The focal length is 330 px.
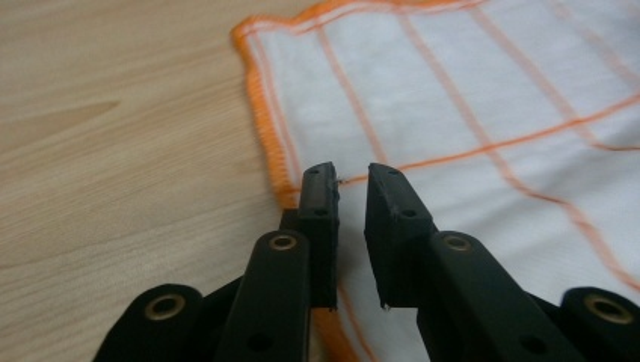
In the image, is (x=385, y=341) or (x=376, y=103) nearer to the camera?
(x=385, y=341)

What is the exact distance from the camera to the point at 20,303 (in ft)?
0.336

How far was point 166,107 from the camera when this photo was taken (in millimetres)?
142

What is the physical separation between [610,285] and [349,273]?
3.75 inches

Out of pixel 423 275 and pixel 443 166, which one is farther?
pixel 443 166

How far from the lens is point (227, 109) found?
0.143 metres

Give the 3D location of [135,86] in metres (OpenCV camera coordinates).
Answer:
(-0.084, -0.043, 0.147)

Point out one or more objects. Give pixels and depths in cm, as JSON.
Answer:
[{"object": "cloth", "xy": [453, 97], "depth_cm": 15.4}]

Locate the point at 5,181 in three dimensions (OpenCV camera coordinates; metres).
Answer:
(-0.118, 0.000, 0.122)

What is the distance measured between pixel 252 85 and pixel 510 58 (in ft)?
0.437

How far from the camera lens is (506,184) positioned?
13.3 cm

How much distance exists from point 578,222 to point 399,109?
0.275ft

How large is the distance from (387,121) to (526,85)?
7.7 centimetres

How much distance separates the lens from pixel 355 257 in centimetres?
10.2

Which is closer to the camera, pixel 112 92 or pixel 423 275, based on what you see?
pixel 423 275

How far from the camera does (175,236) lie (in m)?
0.115

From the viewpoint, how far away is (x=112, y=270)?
0.356 feet

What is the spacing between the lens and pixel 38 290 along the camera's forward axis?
0.105 metres
